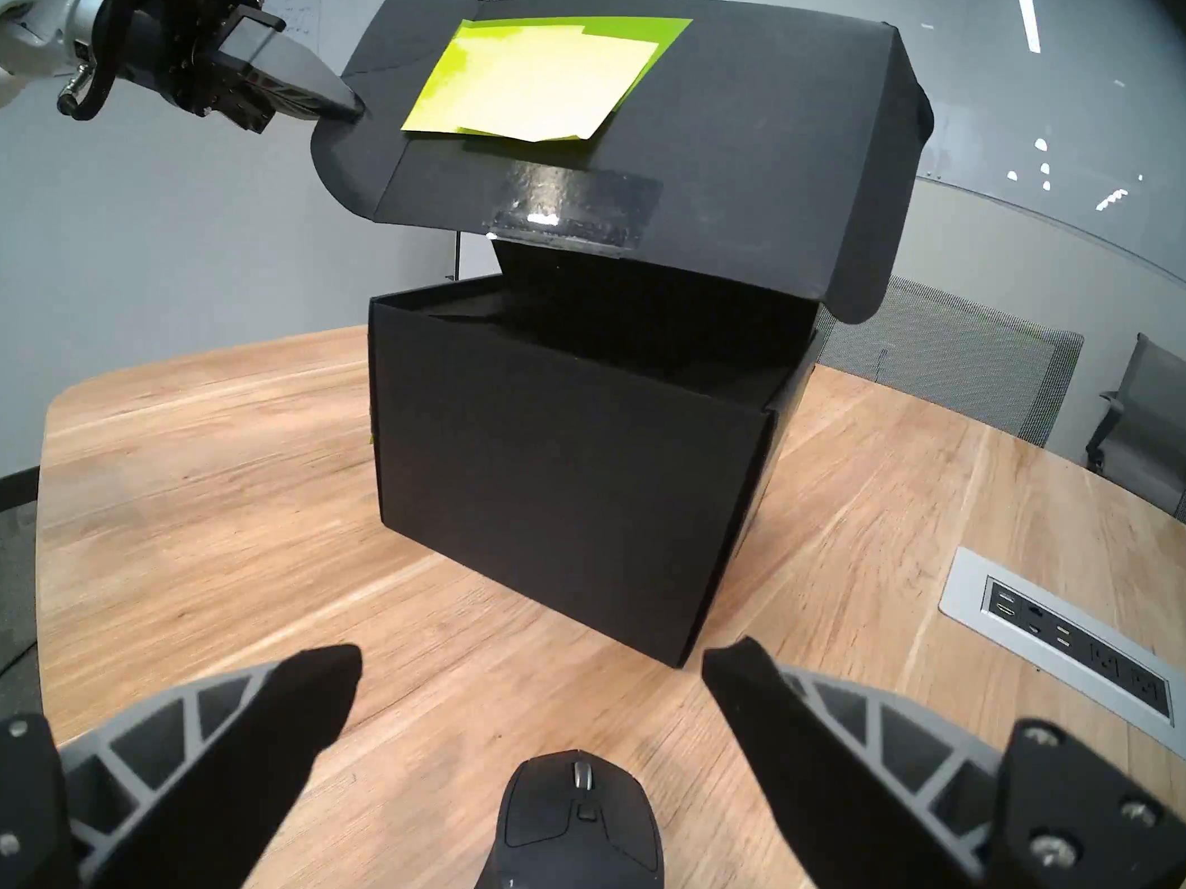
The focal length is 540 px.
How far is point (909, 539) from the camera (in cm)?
43.6
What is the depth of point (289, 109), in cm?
28.1
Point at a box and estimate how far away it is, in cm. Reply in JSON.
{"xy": [580, 413], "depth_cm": 25.9}
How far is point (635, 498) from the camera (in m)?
0.263
